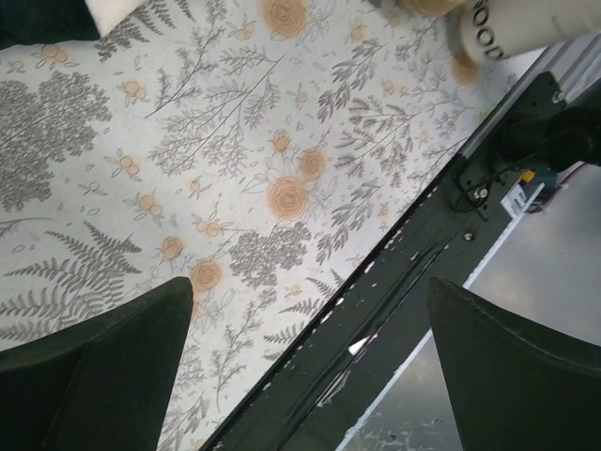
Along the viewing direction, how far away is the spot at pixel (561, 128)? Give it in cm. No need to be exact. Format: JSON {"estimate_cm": 39}
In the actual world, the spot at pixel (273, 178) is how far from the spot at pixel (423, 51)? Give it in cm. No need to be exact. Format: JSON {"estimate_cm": 22}
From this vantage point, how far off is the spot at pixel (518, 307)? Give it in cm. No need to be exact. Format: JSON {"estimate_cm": 53}
